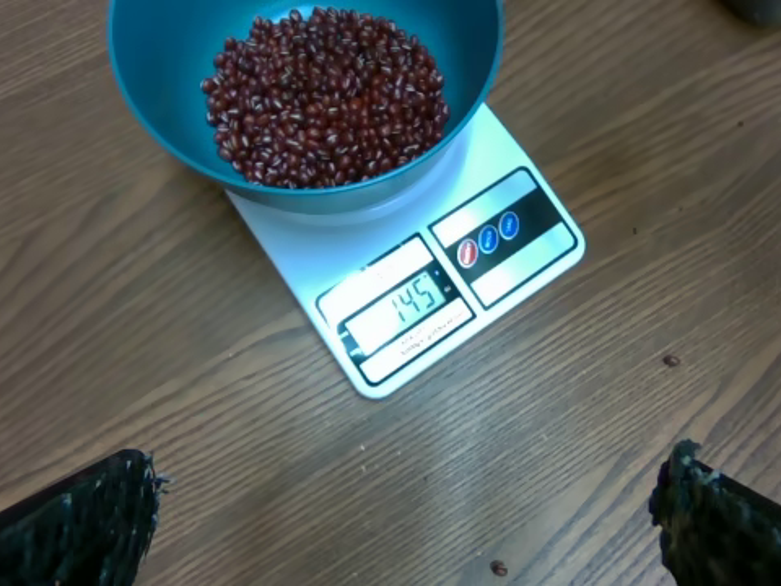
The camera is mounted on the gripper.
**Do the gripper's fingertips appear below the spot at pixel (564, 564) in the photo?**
No.

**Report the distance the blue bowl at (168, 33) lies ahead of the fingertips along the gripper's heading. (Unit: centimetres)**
Roughly 20.6 centimetres.

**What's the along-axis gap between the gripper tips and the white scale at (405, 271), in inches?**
It's 7.5 inches.

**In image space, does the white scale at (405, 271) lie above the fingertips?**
Yes.

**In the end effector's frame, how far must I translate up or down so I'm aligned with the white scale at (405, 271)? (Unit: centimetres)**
Move 4.1 centimetres down.

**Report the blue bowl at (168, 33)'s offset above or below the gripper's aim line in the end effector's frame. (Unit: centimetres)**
Shift 7.4 centimetres up.

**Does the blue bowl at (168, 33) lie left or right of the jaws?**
Left.

